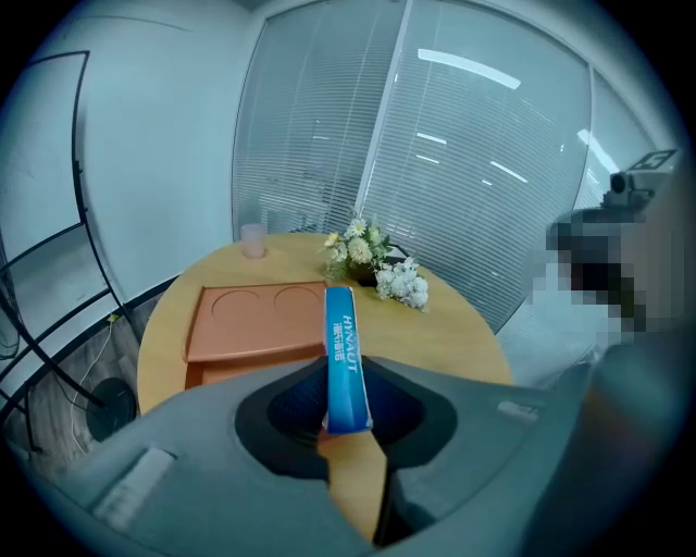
depth of the point at <388, 311>
A. 0.764 m
B. 0.250 m
C. 0.437 m
D. 1.336 m
=> C
closer to camera: the blue small package @ <344, 333> or the point at <233, 227>?
A. the blue small package @ <344, 333>
B. the point at <233, 227>
=> A
How far is the blue small package @ <344, 333> from the point at <262, 348>?
A. 0.161 m
B. 0.052 m
C. 0.030 m
D. 0.092 m
=> A
Identify the one closer to the camera: the point at <381, 189> or the point at <262, 348>.
A. the point at <262, 348>
B. the point at <381, 189>
=> A
I'm wondering how far the point at <436, 159> is from the point at <233, 227>.
A. 0.358 m
B. 0.767 m
C. 3.525 m
D. 1.644 m
=> D
